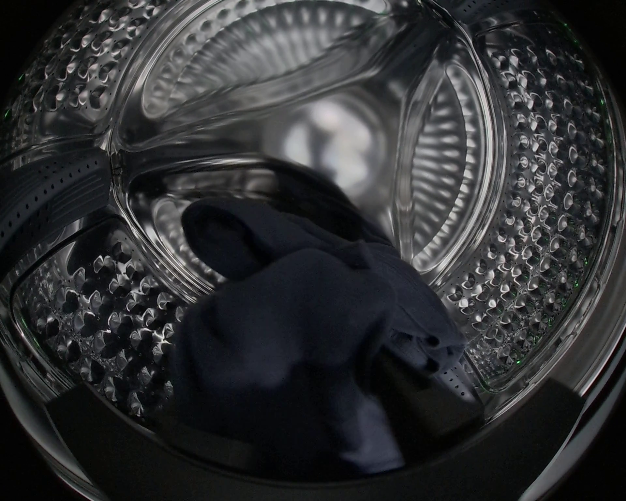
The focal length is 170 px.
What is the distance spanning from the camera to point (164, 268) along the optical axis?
0.175 meters

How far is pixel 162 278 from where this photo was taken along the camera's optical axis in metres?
0.171

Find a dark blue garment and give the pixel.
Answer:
[294,326]

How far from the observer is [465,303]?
18.2cm

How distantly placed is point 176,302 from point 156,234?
0.090 meters

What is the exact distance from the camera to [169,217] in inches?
6.16

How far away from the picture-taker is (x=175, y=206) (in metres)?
0.150

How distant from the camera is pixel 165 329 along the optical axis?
0.470ft

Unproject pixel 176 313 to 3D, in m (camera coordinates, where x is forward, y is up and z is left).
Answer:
(0.168, -0.079, 0.169)

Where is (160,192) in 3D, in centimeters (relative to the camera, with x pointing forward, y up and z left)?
(13.7, 6.1, 16.2)

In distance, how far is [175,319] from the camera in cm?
16.4

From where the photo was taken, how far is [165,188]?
0.135 m

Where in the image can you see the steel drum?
(521, 196)

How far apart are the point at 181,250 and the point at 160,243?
1.18 inches

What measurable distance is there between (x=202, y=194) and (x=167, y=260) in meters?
0.110
